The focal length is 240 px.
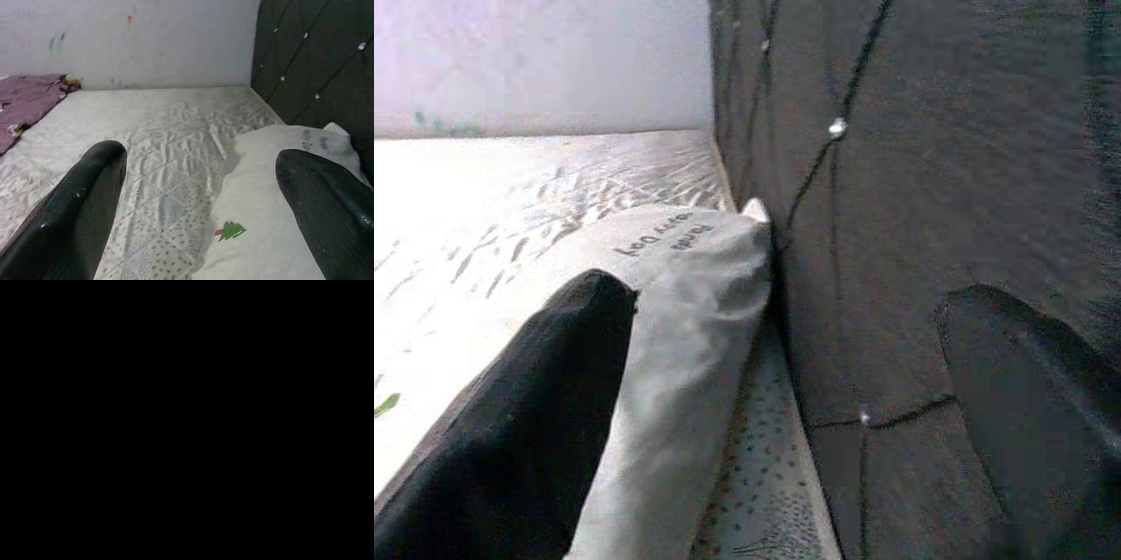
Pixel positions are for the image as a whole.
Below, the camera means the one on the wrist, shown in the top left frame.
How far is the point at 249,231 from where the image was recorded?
1.254 feet

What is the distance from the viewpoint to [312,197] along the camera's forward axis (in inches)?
3.05

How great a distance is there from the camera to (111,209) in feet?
0.289

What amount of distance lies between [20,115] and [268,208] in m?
1.177

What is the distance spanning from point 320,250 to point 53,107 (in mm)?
1395

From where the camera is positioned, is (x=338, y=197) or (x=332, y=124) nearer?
(x=338, y=197)

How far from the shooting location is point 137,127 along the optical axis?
3.358 ft

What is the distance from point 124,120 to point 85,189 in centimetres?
106.2

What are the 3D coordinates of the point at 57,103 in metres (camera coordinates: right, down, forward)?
(-0.707, -0.195, 1.284)

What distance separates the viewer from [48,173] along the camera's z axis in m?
0.757

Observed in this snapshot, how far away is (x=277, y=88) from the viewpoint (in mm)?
1080

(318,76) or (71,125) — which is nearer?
(318,76)

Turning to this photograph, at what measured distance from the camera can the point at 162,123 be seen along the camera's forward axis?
3.460 ft

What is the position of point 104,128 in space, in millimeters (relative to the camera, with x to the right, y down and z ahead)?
(-362, -50, 1028)

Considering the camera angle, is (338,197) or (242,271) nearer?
(338,197)

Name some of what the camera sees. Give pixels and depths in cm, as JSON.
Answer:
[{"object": "purple cloth", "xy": [27, 107], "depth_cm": 118.1}]

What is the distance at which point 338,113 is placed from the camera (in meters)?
0.689

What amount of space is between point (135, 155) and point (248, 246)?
0.558 metres
